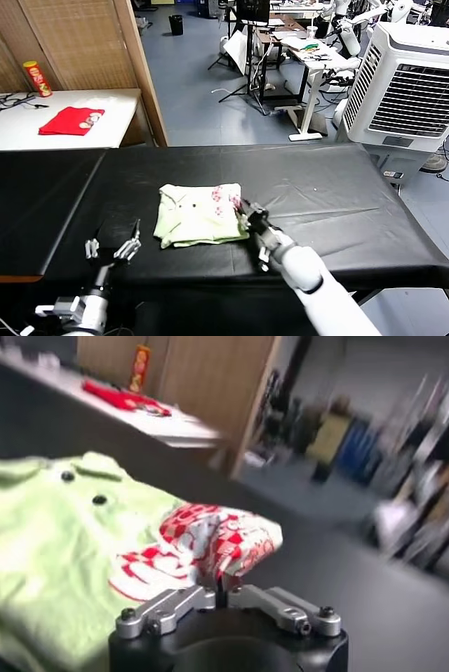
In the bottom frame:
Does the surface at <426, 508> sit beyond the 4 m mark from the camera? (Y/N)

N

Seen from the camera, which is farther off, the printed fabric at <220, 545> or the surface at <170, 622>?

The printed fabric at <220, 545>

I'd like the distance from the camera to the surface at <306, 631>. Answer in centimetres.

Approx. 15.3 cm

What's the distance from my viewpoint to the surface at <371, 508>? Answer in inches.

Approx. 180.4 in

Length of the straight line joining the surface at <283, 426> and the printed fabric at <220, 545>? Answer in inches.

Approx. 261.6 in

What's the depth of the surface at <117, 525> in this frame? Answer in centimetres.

Approx. 24.9 cm

